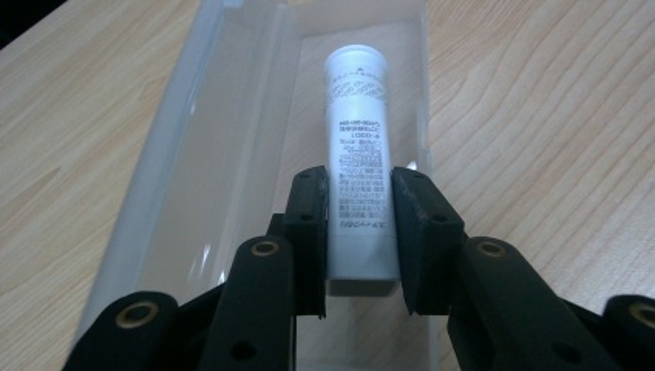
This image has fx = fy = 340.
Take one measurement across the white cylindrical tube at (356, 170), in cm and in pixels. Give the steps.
True size ≈ 1.8 cm
Edges: (329, 171), (389, 170)
Apparent size = √((389 - 329)² + (171 - 170)²) = 60 px
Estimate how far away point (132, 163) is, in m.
0.189
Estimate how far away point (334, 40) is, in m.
0.187
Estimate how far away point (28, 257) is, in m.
0.178
